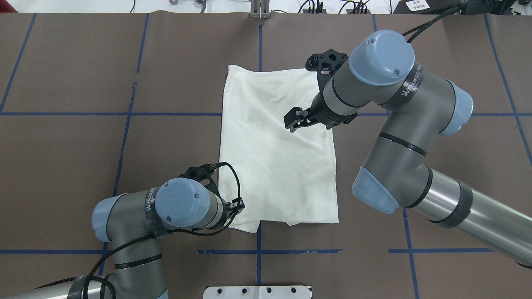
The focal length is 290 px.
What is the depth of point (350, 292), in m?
0.729
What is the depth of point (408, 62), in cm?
38.8
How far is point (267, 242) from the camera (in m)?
0.765
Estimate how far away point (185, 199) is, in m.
0.450
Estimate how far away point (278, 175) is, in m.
0.822
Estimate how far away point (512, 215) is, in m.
0.438
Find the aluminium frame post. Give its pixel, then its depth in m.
(260, 9), 0.990 m
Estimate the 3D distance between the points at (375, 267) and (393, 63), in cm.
56.5
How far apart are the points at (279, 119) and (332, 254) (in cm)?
40.9
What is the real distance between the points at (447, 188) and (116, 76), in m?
0.955
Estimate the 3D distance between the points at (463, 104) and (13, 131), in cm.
112.8
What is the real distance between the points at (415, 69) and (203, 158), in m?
0.607
